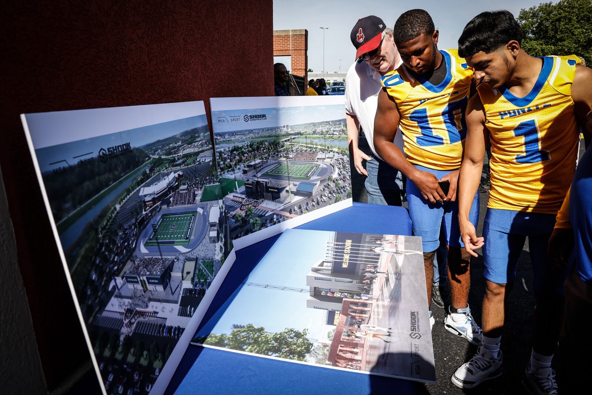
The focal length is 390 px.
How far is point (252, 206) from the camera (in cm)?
166.2
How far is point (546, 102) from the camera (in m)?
1.470
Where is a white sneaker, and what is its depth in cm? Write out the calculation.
Location: (478, 369)
Edges: (452, 383), (501, 356)
Apparent span = sqrt((501 - 452)^2 + (383 - 356)^2) = 56 px
True span ≈ 25.7 cm
Depth = focal length * true span / apparent span = 390 * 25.7 / 56 = 179.0 cm
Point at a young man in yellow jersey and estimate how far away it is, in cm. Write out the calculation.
Location: (431, 149)
Edges: (412, 9), (457, 334)
Apparent span = sqrt((457 - 412)^2 + (334 - 9)^2) = 328 px
True span ≈ 154.1 cm
Depth = focal length * true span / apparent span = 390 * 154.1 / 328 = 183.2 cm
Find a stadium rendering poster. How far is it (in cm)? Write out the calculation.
Location: (332, 305)
Edges: (201, 325), (426, 305)
Apparent span = sqrt((426 - 201)^2 + (325 - 305)^2) = 226 px
True span ≈ 70.5 cm
Depth = focal length * true span / apparent span = 390 * 70.5 / 226 = 121.7 cm
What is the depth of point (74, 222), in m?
0.816
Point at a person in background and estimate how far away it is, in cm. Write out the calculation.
Location: (366, 104)
Edges: (366, 17), (377, 204)
Apparent span = sqrt((377 - 366)^2 + (204 - 17)^2) = 187 px
True span ≈ 112.1 cm
Depth = focal length * true span / apparent span = 390 * 112.1 / 187 = 233.8 cm
